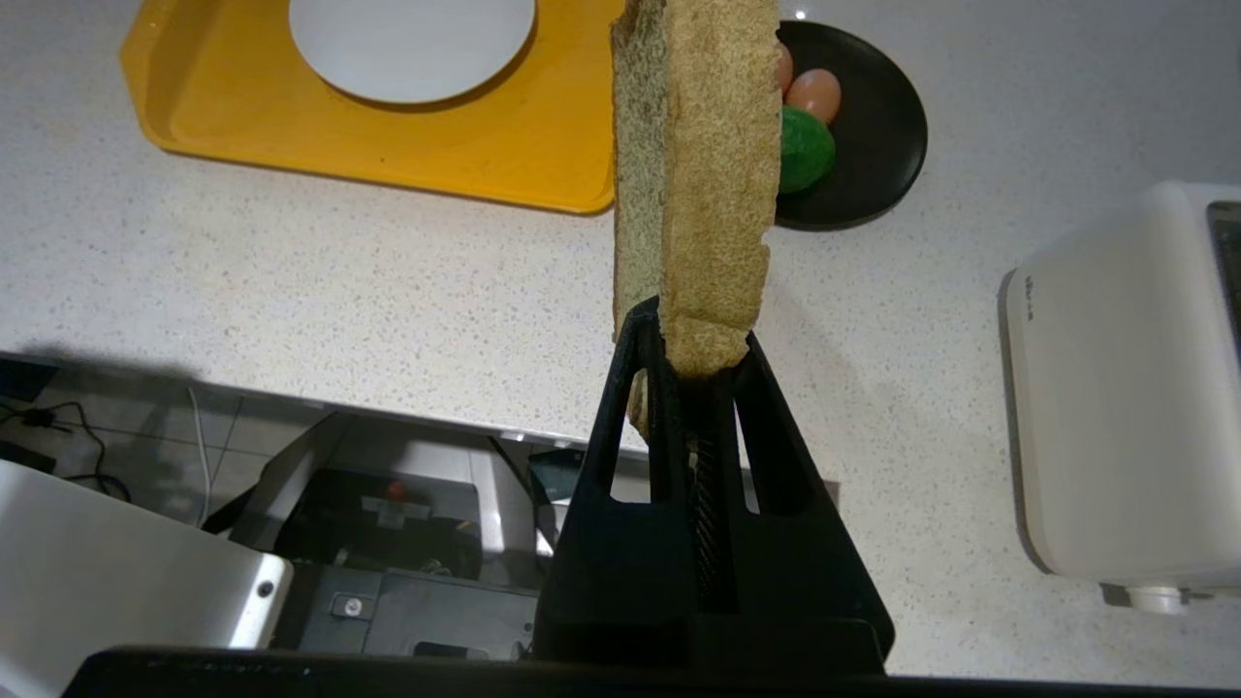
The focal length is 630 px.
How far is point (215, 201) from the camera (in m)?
0.485
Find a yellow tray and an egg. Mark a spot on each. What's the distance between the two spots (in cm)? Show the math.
Yellow tray: at (506, 143), depth: about 51.3 cm
Egg: at (811, 95), depth: about 49.4 cm
Difference across the image: about 24.8 cm
Depth difference = 51.3 - 49.4 = 1.9 cm
Straight-line distance = sqrt(difference across the image^2 + depth difference^2) = sqrt(24.8^2 + 1.9^2) = 24.9 cm
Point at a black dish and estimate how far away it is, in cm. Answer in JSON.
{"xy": [876, 127], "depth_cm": 53.0}
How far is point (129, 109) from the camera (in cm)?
50.5
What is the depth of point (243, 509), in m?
0.990
